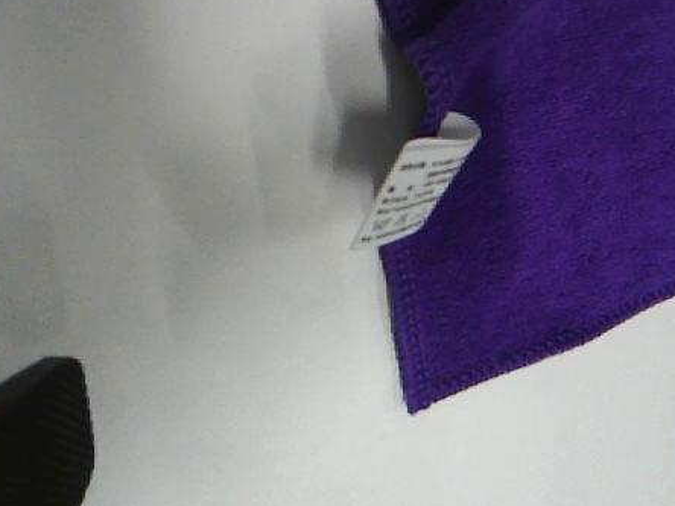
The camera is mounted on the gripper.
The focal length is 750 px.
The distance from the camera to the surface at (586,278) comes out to 19 cm.
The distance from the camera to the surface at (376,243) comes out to 15 cm.
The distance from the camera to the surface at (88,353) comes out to 15 cm.
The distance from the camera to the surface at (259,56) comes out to 15 cm.
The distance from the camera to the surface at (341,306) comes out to 17 cm.
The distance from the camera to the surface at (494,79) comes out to 17 cm.
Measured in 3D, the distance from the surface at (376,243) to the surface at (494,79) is 5 cm.
